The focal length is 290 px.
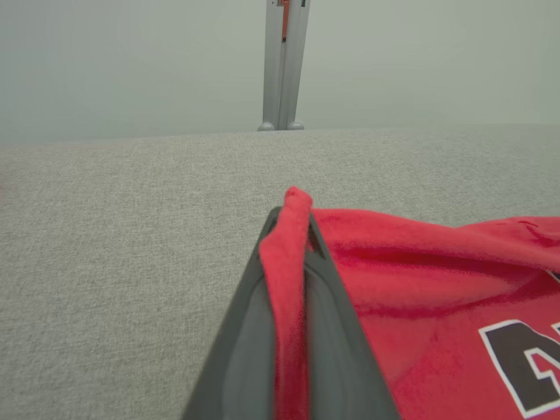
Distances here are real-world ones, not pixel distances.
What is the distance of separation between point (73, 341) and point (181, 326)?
5.2 cm

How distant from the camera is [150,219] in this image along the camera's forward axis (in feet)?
0.664

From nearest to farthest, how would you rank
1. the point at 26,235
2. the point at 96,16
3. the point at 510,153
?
the point at 26,235 → the point at 510,153 → the point at 96,16

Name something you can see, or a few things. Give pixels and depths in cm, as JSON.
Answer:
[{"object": "metal post", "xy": [283, 64], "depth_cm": 56.2}]

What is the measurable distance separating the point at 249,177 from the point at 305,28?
0.422 m

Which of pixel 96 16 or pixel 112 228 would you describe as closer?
pixel 112 228

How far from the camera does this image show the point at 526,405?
5.22 inches

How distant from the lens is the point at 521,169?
30.6 cm

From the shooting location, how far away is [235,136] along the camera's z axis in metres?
0.318

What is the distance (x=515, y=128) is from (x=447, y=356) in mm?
440

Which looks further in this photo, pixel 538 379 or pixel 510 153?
pixel 510 153

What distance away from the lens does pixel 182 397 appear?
0.414ft

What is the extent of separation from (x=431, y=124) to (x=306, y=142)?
59.0 cm

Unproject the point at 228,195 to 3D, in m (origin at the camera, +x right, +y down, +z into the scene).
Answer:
(-0.042, -0.012, 0.229)

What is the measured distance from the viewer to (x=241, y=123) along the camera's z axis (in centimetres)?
62.1

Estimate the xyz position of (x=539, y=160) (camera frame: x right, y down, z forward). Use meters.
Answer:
(0.314, -0.059, 0.332)

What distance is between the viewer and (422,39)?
1.913ft

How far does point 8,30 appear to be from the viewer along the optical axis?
41.7 cm
